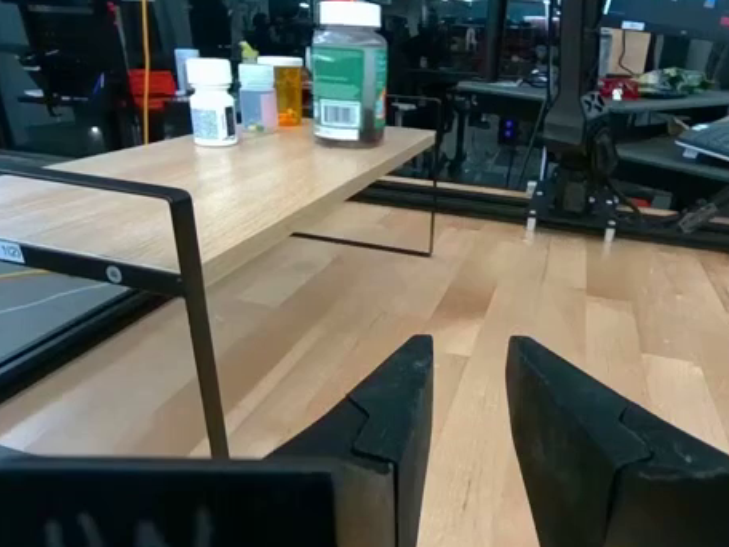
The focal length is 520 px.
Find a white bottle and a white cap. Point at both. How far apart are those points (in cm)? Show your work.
White bottle: pixel (213, 98), depth ≈ 44.3 cm
White cap: pixel (358, 13), depth ≈ 46.3 cm
Offset in the image plane ≈ 14.8 cm
Depth offset = 46.3 - 44.3 = 2.0 cm
Straight-line distance = sqrt(offset in the image plane^2 + depth offset^2) = sqrt(14.8^2 + 2.0^2) = 14.9 cm
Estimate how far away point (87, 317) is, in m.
0.46
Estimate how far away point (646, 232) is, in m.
0.77
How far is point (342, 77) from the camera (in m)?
0.47
